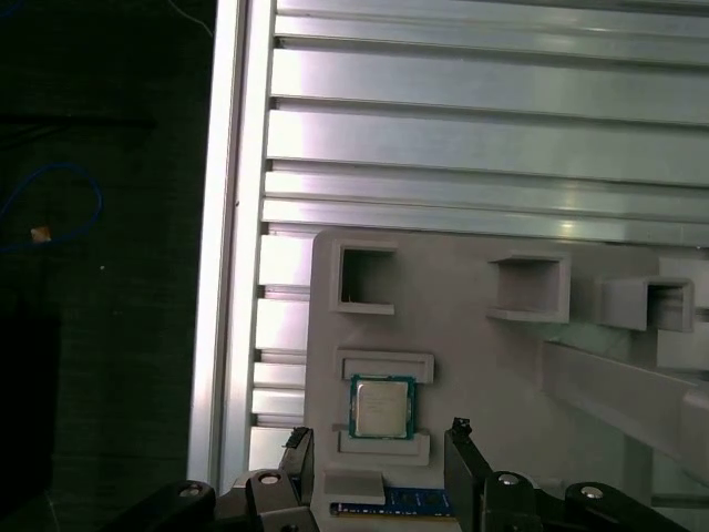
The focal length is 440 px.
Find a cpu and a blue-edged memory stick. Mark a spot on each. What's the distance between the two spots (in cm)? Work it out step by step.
Cpu: at (382, 406), depth ~ 25.4 cm
Blue-edged memory stick: at (393, 510), depth ~ 24.4 cm
Difference in the image plane ~ 5.6 cm
Depth difference = 25.4 - 24.4 = 1.0 cm
Distance = sqrt(difference in the image plane**2 + depth difference**2) = sqrt(5.6**2 + 1.0**2) = 5.7 cm
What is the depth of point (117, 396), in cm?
110.4
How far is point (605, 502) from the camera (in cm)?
10.1
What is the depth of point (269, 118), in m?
0.279
